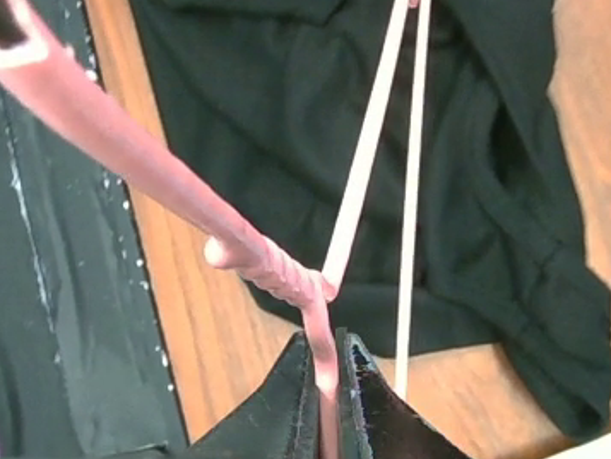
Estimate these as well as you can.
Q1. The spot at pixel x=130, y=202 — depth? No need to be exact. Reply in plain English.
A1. 392 millimetres from the camera.

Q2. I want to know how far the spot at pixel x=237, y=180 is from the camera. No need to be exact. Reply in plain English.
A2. Approximately 364 millimetres.

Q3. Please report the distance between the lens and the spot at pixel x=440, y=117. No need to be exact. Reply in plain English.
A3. Looks like 328 millimetres.

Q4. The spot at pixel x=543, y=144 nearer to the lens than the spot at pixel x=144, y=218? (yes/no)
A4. Yes

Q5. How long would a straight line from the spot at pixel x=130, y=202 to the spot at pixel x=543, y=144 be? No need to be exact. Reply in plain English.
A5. I get 227 millimetres.

